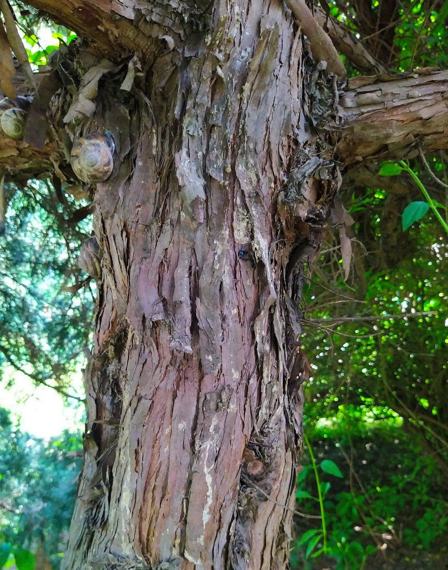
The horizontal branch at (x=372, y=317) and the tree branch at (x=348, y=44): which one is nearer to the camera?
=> The horizontal branch.
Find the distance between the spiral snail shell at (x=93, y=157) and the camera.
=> Approximately 28.2 centimetres.
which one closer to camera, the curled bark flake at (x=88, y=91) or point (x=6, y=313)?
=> The curled bark flake at (x=88, y=91).
